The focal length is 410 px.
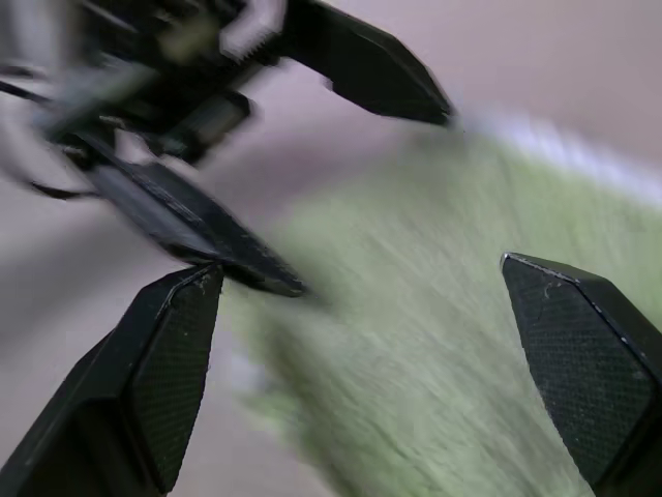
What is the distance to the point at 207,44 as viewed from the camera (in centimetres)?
12.7

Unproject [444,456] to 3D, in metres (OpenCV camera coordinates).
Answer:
(0.029, 0.050, 0.098)

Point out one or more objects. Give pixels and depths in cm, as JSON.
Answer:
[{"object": "towel", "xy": [433, 342], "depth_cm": 11.7}]

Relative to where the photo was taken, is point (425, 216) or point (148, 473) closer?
point (148, 473)

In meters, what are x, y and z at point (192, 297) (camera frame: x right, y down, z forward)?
(-0.026, 0.010, 0.080)

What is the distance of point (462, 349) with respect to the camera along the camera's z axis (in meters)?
0.114

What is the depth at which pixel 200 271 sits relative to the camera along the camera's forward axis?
8.6 cm

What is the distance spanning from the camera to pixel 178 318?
0.073 meters

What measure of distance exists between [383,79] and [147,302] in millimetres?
109

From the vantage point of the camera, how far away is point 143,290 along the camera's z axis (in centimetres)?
7.5

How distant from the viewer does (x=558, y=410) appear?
7.7 cm

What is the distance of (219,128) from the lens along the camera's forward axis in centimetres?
14.6

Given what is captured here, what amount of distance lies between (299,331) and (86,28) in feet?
0.345

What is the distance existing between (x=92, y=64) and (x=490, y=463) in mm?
148

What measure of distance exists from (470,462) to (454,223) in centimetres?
7.8

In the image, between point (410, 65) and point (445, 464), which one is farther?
point (410, 65)

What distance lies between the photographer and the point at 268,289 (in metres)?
0.104

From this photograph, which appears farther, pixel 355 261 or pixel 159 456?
pixel 355 261
